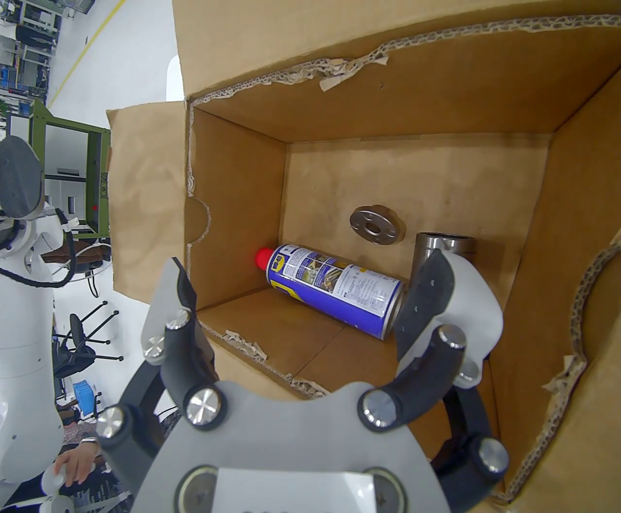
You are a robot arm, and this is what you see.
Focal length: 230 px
I want to know how far the spot at pixel (233, 160) is from the camera. Tell me briefly. Maybe 27.5 centimetres.
Which is more close to camera, the short metal tube near (447, 242) or the spray can near (335, 289)? Tell me briefly. Should be the short metal tube.
Which of the round flange near (378, 224) or the spot at pixel (285, 207) is the shorter distance from the camera? Answer in a sentence. I'd say the round flange near (378, 224).
Which is farther from the spot the photo was taken from, the spot at pixel (332, 274) or the spot at pixel (270, 75)? Answer in a sentence. The spot at pixel (332, 274) lies farther out.
